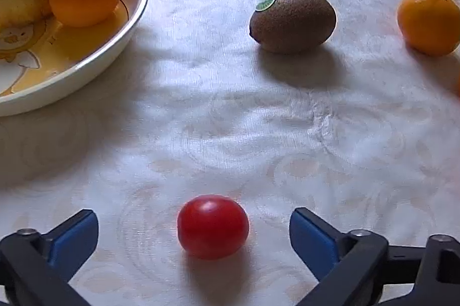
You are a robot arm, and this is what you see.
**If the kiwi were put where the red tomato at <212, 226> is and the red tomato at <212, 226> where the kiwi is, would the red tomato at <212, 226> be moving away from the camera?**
yes

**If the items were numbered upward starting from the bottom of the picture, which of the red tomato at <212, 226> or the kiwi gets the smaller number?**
the red tomato

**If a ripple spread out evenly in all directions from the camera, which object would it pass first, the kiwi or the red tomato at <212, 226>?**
the red tomato

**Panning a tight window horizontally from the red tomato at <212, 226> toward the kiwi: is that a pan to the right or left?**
right

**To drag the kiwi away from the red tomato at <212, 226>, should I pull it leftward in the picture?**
no

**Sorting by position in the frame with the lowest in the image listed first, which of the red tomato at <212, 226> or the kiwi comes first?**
the red tomato

